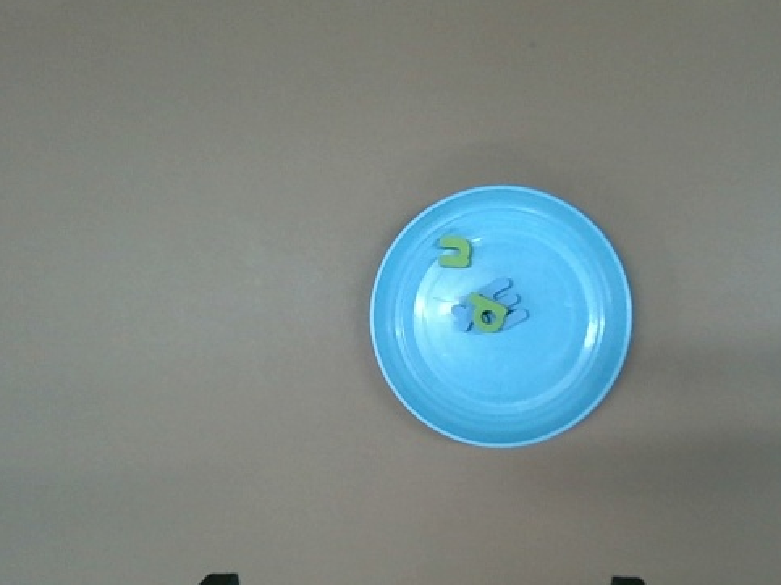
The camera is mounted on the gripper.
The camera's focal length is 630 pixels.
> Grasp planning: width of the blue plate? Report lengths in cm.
Just about 19.8 cm.
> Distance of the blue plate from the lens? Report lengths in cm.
Close to 48.3 cm.
